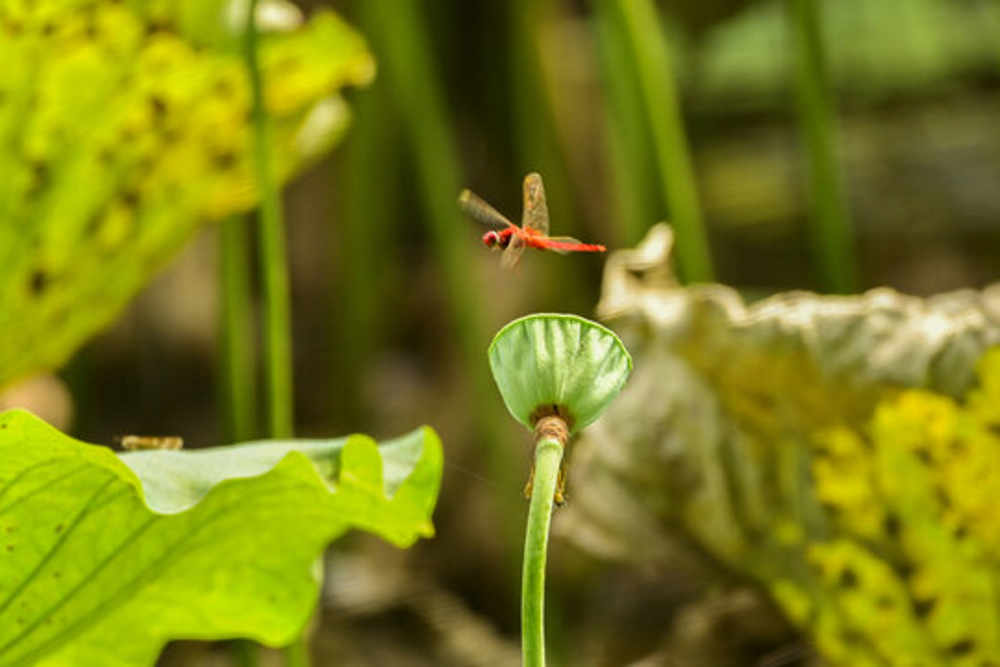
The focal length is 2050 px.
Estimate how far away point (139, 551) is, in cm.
87.7
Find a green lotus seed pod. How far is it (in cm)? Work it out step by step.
Position in the image: (558, 367)
Endpoints: (489, 362), (628, 373)
Size in pixels = sqrt((628 - 489)^2 + (373 - 362)^2) = 139 px
True size ≈ 4.6 cm
Distance from the camera = focal length * true size / size in pixels = 2050 * 4.6 / 139 = 67.8 cm
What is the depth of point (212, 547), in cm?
90.2
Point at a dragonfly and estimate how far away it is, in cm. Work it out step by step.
Position in the image: (526, 226)
Endpoints: (460, 204), (606, 249)
Size in pixels = sqrt((606 - 460)^2 + (249 - 204)^2) = 153 px
True size ≈ 5.2 cm
Distance from the camera = focal length * true size / size in pixels = 2050 * 5.2 / 153 = 69.7 cm
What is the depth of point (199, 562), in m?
0.91
